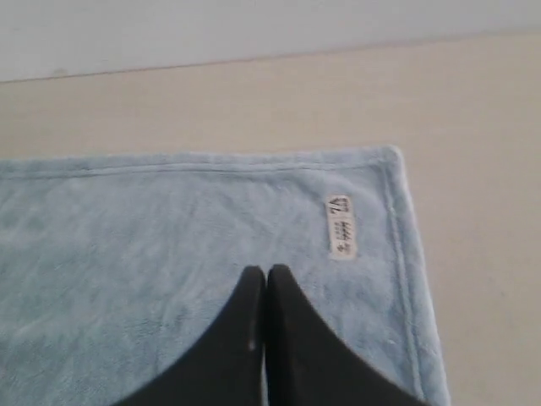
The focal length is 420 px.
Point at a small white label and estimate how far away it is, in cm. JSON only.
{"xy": [341, 219], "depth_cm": 35.4}
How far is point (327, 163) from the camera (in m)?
0.387
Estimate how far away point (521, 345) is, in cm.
29.7
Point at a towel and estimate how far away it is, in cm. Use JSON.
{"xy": [127, 251], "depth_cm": 35.3}
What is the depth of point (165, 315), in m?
0.320
